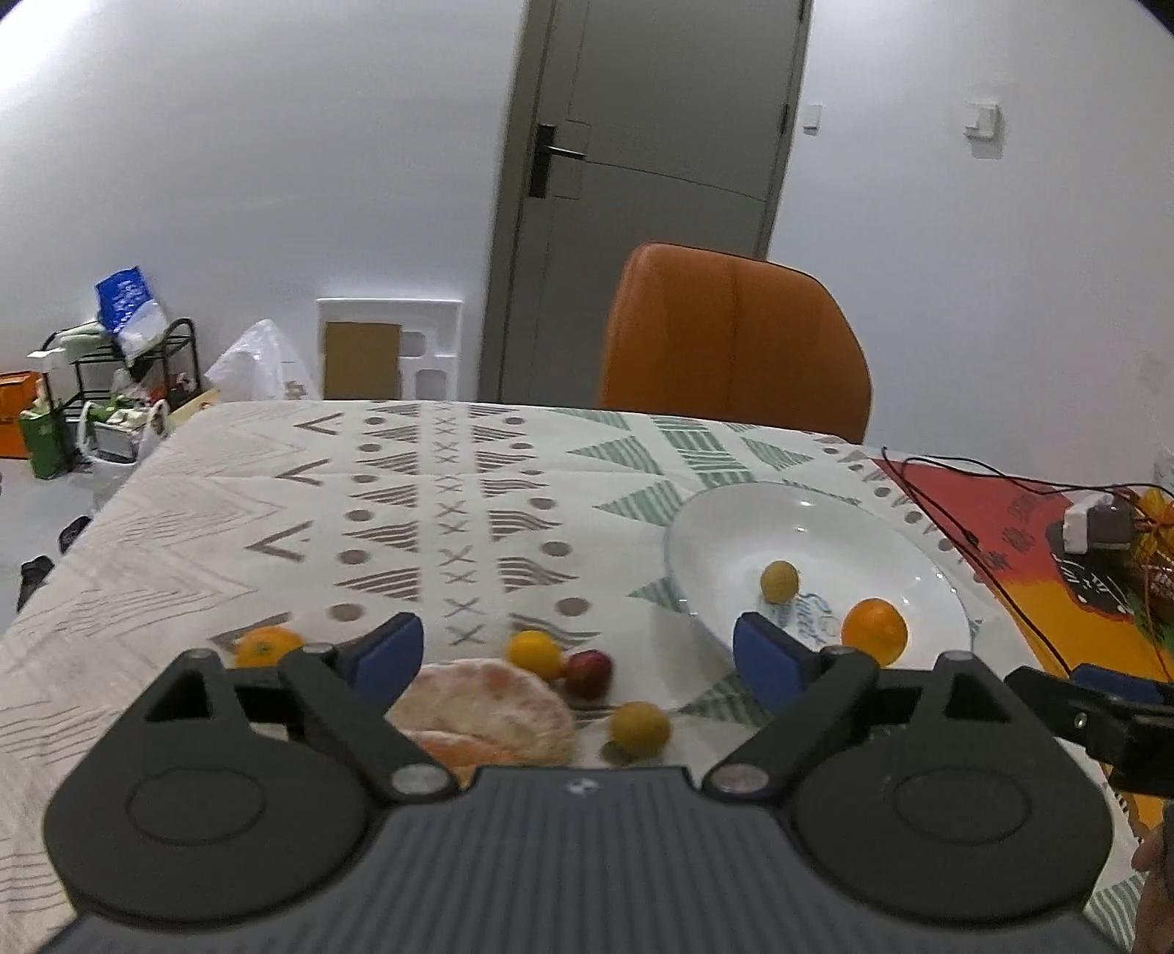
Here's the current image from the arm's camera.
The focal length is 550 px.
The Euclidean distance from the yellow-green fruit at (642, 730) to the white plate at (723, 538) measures 16.3 centimetres.
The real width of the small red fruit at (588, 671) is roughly 2.2 centimetres.
